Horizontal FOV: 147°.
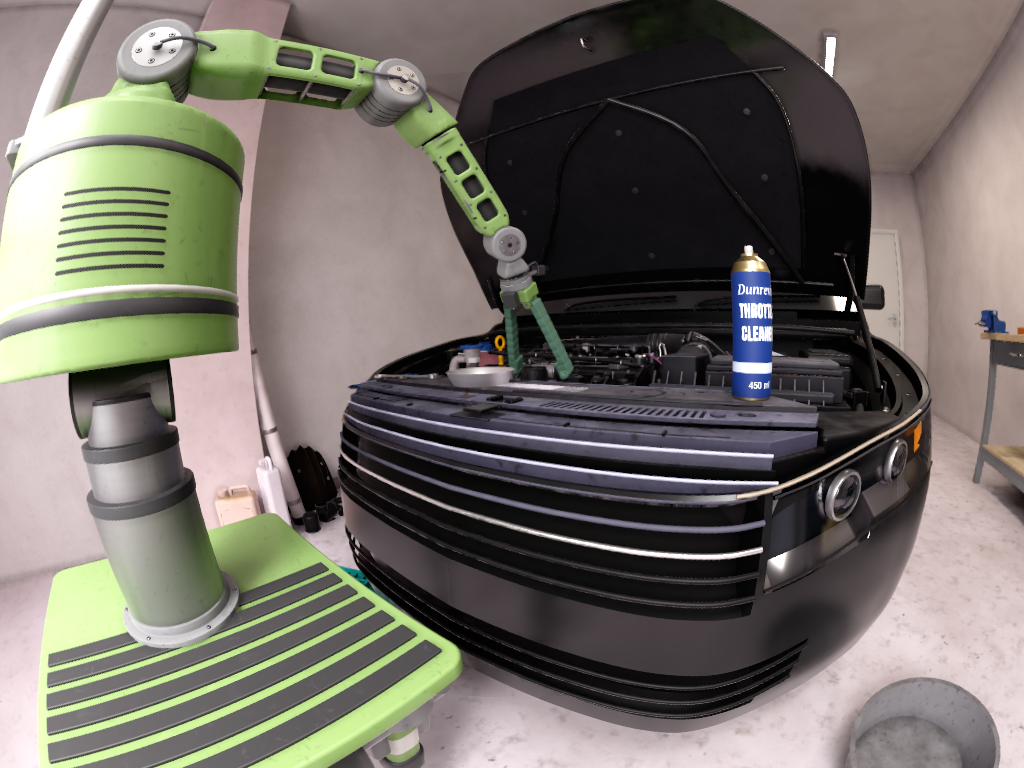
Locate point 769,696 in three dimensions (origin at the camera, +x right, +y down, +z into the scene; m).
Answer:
(0.445, 0.540, 0.434)

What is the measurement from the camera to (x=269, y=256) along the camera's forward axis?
68.13 inches

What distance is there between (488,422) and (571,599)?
0.291 m

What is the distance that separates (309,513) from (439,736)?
1265 mm

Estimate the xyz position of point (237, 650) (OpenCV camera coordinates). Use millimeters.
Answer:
(-323, 314, 315)

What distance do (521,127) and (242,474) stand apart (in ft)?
5.997

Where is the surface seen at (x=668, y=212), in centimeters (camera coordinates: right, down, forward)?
(55.5, -60.8, 124.9)

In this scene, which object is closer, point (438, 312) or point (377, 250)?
point (377, 250)

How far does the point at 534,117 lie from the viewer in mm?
1239

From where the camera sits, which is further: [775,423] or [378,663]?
[775,423]

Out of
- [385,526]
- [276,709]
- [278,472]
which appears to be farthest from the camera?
[278,472]

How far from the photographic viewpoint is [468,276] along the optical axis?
2960mm

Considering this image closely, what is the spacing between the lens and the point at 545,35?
96.9cm

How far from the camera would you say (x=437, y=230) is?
267.0 cm

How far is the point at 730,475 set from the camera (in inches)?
16.46

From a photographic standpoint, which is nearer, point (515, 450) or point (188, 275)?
point (188, 275)

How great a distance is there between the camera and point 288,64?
40.4 centimetres

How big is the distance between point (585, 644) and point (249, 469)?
5.263 feet

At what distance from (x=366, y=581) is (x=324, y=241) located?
69.75 inches

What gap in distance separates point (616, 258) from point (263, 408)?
1.633m

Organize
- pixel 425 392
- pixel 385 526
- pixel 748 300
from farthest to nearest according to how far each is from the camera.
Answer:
pixel 425 392 → pixel 385 526 → pixel 748 300

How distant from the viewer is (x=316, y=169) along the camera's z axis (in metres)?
1.867

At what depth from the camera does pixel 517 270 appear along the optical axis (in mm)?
796
